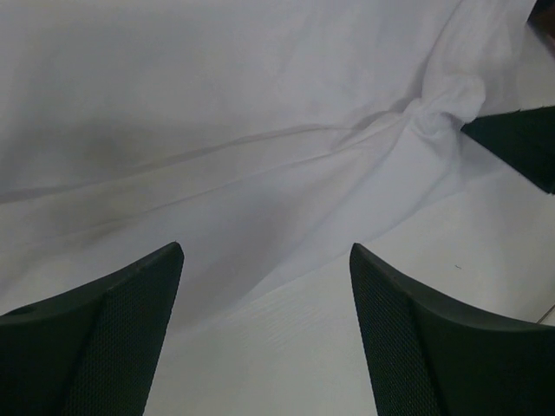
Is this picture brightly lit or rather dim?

It's rather dim, with the pale surfaces looking greyish.

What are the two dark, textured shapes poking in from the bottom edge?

They look like the two fingers of the gripper that the camera is mounted on.

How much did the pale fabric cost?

I can't tell what the fabric cost from a photo.

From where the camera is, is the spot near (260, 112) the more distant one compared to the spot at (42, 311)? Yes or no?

Yes

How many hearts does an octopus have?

An octopus has three hearts.

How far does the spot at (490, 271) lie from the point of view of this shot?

453 mm

